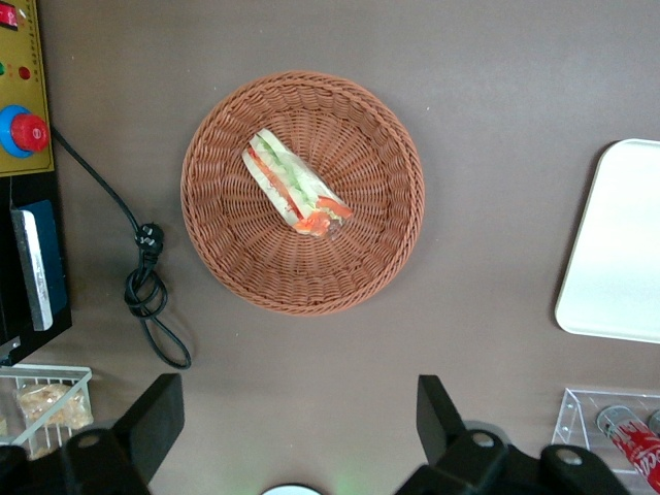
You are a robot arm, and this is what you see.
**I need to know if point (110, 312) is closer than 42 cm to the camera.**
no

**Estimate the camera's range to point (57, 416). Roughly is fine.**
62 cm

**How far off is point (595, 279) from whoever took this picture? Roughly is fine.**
55 cm

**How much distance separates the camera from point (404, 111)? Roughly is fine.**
50 cm

